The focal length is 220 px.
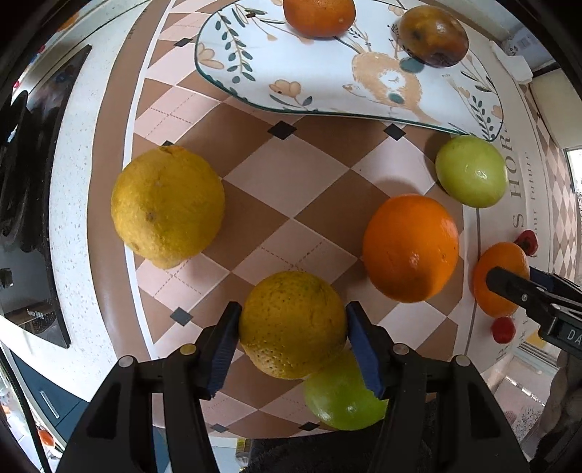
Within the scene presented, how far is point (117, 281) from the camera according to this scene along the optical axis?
0.437 ft

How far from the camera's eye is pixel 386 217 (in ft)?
0.34

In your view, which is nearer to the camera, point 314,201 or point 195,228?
point 195,228

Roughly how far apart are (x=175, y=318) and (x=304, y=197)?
4.81 inches

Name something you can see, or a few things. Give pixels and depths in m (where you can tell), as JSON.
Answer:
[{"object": "big yellow citrus", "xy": [168, 205], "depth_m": 0.079}, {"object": "floral plate", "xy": [254, 72], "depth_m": 0.118}, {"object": "green fruit", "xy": [341, 400], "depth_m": 0.101}, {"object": "green apple", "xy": [471, 170], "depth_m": 0.099}, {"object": "brown bruised fruit", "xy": [433, 35]}, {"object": "black stovetop", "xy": [36, 181]}]

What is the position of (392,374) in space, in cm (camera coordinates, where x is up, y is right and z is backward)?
(-4.3, 3.4, -6.1)

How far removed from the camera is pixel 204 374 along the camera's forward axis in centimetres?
6.2

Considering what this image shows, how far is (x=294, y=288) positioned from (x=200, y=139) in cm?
11.5

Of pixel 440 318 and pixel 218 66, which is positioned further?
pixel 440 318

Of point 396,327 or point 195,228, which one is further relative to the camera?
point 396,327

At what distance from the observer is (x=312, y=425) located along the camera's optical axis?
152 millimetres

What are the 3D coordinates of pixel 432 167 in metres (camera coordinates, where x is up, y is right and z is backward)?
(0.062, 0.108, -0.139)

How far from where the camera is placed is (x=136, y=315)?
136 mm

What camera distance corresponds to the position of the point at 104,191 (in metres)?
0.13

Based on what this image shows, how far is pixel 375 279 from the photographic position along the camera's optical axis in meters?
0.11

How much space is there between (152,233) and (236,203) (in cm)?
6.3

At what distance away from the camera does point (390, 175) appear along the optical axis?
138 millimetres

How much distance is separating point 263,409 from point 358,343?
0.400ft
